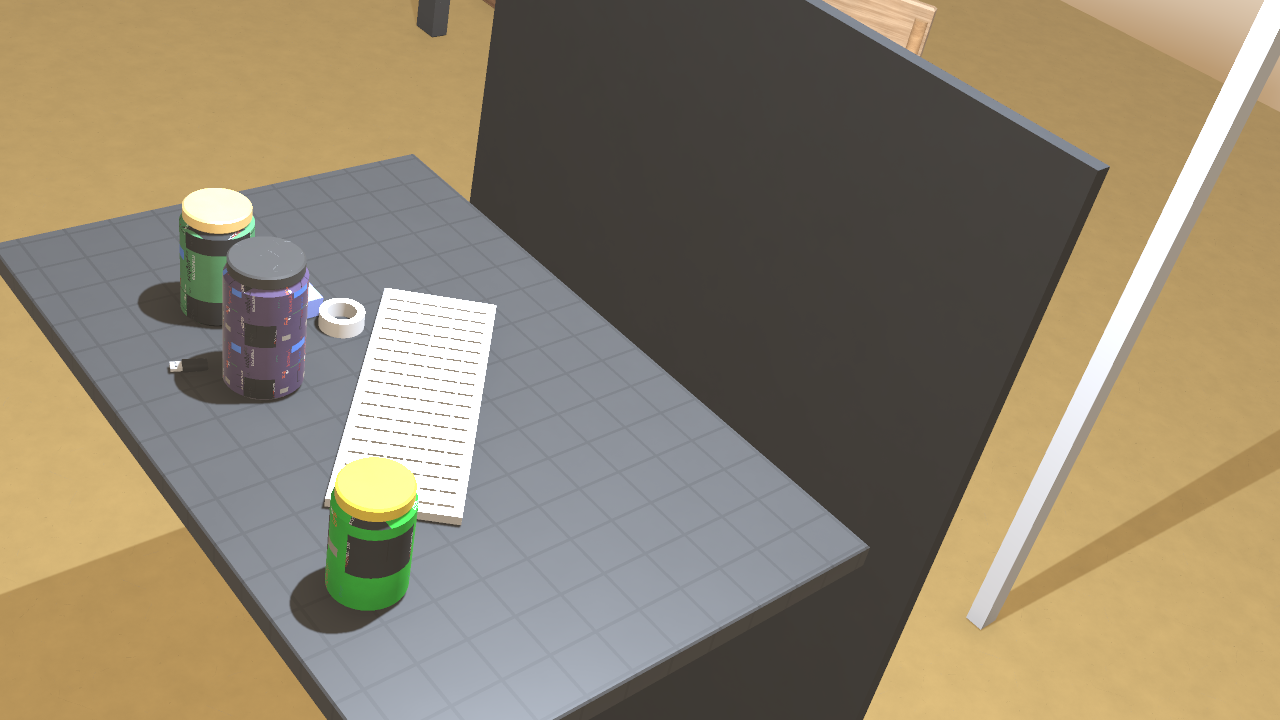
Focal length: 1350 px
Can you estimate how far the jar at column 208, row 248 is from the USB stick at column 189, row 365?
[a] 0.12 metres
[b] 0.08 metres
[a]
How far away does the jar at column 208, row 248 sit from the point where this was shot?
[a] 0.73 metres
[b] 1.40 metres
[b]
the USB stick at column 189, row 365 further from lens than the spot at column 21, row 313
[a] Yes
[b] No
[b]
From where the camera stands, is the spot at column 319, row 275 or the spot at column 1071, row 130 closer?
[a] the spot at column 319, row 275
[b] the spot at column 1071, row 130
[a]
